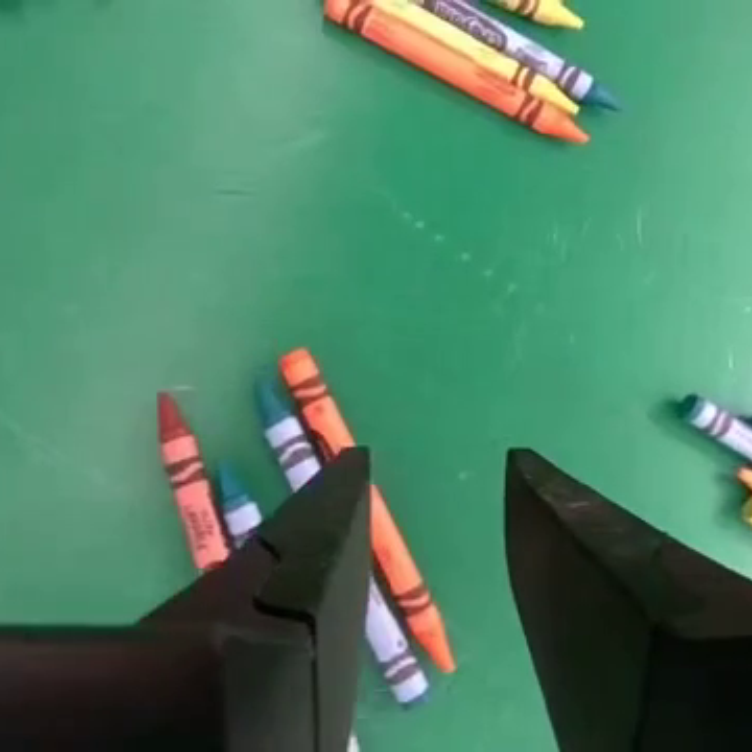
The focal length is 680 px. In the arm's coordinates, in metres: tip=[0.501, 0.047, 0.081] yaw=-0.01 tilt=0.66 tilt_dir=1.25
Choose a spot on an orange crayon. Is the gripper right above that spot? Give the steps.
Orange crayon: at (322, 418)
Going straight down, the gripper lands at: (358, 511)
Gap right in the picture ≈ -0.011 m
Gap up in the picture ≈ 0.023 m
Picture right, in the arm's axes = (cos(yaw), sin(yaw)) = (cos(-0.01), sin(-0.01)) = (1.000, -0.010)
Picture up, in the arm's axes = (-sin(yaw), cos(yaw)) = (0.010, 1.000)
Move = gap right × picture right + gap up × picture up = -0.011 × (1.000, -0.010) + 0.023 × (0.010, 1.000) = (-0.011, 0.023) m
New position = tip + move = (0.501, 0.047) + (-0.011, 0.023) = (0.490, 0.070) m
Distance to move = √((-0.011)² + 0.023²) = 0.025 m
Lined up (within 0.02 m)? 0.025 ≥ 0.02, so no
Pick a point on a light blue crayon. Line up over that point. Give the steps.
Light blue crayon: at (550, 65)
Going straight down, the gripper lands at: (358, 511)
Gap right in the picture ≈ 0.059 m
Gap up in the picture ≈ 0.141 m
Picture right, in the arm's axes = (cos(yaw), sin(yaw)) = (cos(-0.01), sin(-0.01)) = (1.000, -0.010)
Picture up, in the arm's axes = (-sin(yaw), cos(yaw)) = (0.010, 1.000)
Move = gap right × picture right + gap up × picture up = 0.059 × (1.000, -0.010) + 0.141 × (0.010, 1.000) = (0.060, 0.140) m
New position = tip + move = (0.501, 0.047) + (0.060, 0.140) = (0.561, 0.187) m
Distance to move = √(0.060² + 0.140²) = 0.152 m
Lined up before moving (within 0.02 m)? 0.152 ≥ 0.02, so no
